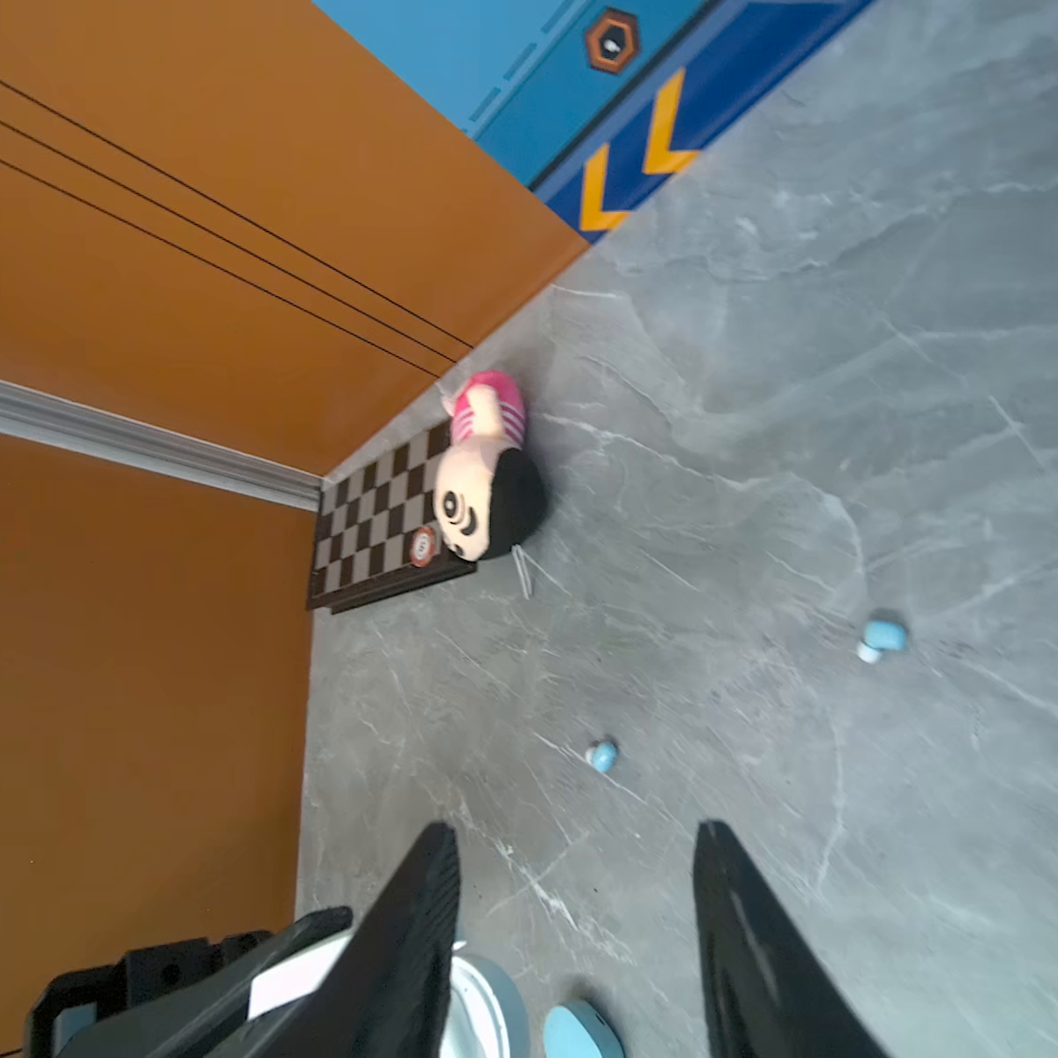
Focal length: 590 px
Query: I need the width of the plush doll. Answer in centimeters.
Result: 8.1 cm
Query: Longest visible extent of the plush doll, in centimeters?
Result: 15.8 cm
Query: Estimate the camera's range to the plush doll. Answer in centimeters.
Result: 49.0 cm
